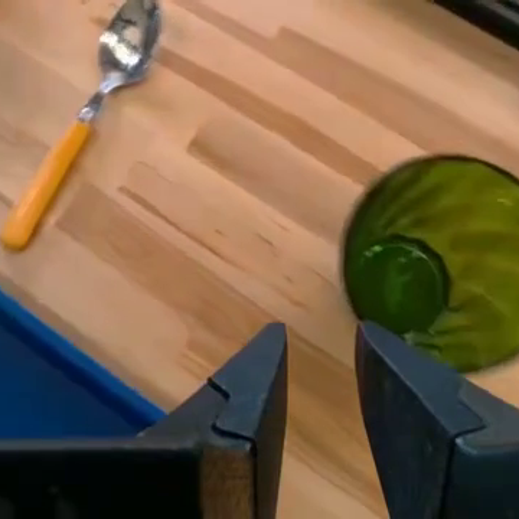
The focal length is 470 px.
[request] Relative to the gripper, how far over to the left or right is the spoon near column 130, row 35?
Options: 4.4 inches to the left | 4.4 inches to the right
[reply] 4.4 inches to the left
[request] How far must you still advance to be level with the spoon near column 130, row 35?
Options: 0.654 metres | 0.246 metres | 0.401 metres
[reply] 0.246 metres
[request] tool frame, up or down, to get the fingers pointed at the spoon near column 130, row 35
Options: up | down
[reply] up
